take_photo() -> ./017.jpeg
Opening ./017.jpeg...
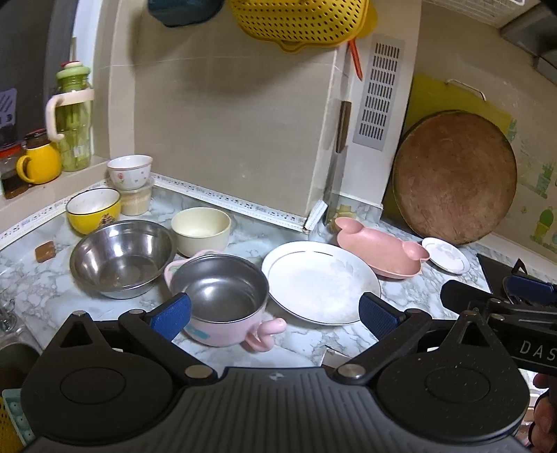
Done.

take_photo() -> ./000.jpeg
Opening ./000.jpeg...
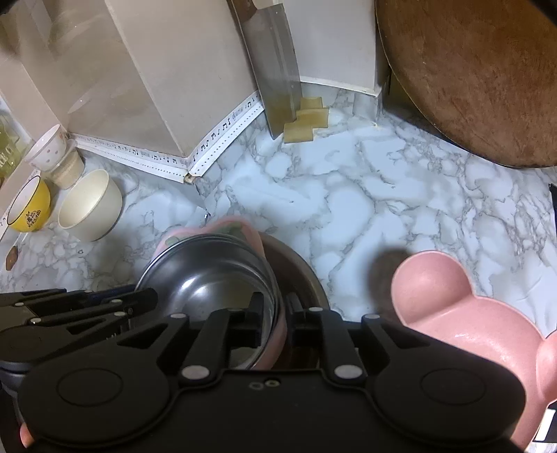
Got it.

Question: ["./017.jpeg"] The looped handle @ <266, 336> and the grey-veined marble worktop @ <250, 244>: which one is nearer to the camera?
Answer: the looped handle

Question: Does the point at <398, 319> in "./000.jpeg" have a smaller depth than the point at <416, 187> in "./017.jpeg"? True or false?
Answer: true

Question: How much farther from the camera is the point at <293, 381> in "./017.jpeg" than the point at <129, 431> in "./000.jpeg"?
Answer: 2.4 cm

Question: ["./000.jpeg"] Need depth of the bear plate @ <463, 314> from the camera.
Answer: 16.4 cm

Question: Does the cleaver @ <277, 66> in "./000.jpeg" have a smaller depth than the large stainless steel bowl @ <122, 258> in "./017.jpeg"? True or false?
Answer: true

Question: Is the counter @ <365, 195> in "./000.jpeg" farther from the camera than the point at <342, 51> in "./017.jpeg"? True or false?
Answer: false

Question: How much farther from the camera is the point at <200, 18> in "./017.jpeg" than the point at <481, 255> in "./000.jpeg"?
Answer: 14.0 cm

